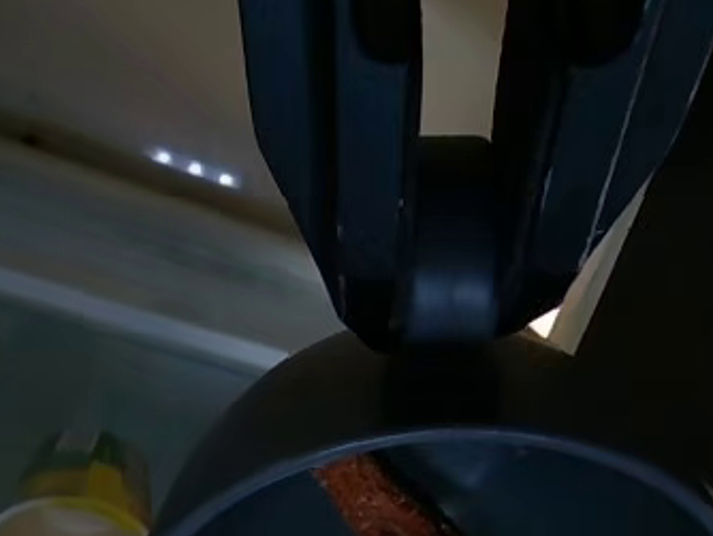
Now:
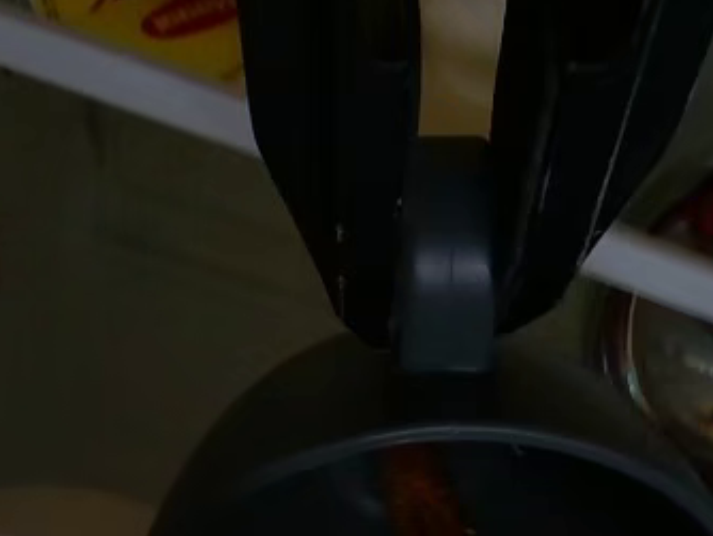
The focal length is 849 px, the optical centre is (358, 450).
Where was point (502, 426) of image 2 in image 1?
on the gripper
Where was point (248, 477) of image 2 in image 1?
on the gripper
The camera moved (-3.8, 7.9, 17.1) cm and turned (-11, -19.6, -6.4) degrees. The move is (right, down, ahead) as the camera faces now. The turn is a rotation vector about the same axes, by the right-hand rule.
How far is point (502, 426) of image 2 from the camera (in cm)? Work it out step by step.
Same point in image 1: it moves with the camera, so can't triangulate
Depth: about 8.5 cm
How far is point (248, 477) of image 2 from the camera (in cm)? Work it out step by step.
Same point in image 1: it moves with the camera, so can't triangulate
Depth: about 8.9 cm
